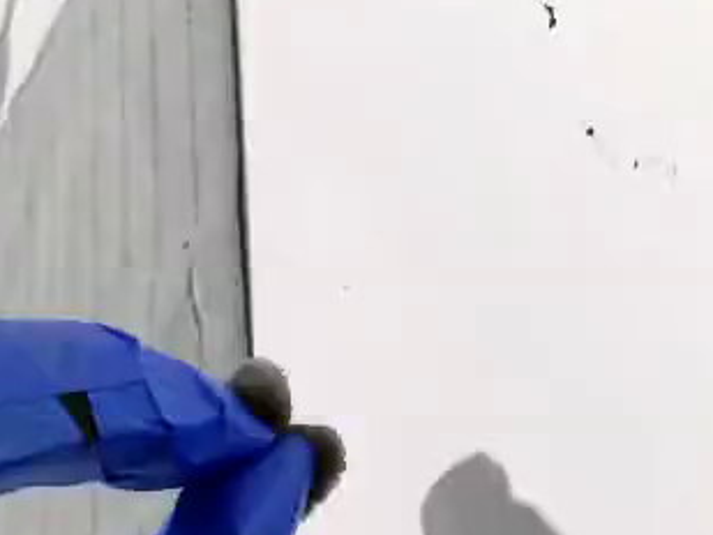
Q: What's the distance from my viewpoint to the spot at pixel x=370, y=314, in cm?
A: 17.8
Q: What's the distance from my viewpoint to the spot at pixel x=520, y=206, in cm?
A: 15.0
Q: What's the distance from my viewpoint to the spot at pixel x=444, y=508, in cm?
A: 15.4
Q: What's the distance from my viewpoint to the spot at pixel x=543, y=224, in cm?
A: 14.5
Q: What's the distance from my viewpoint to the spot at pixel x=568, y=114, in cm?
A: 14.5
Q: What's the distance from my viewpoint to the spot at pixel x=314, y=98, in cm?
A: 20.5
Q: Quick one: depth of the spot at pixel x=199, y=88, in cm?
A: 26.2
